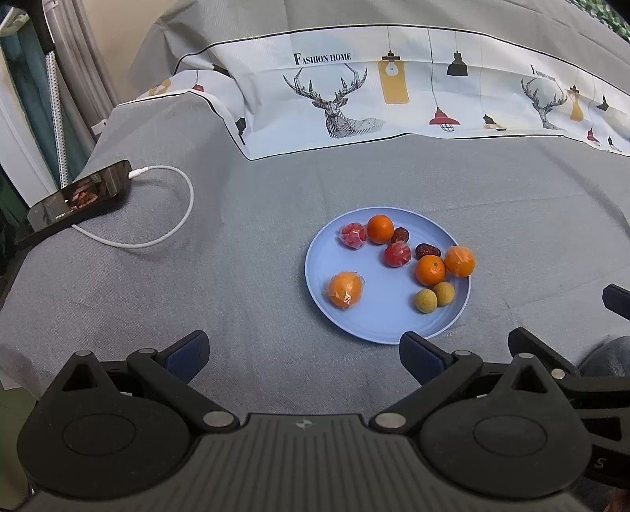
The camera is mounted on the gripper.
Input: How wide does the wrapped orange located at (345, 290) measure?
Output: roughly 3.9 centimetres
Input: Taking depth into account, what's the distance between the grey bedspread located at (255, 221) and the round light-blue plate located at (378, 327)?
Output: roughly 22.8 centimetres
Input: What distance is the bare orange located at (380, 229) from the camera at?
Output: roughly 35.5 centimetres
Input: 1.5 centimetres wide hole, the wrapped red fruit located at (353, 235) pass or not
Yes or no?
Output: no
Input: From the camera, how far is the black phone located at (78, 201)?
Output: roughly 22.8 centimetres
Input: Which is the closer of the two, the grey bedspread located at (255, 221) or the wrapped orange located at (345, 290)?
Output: the wrapped orange
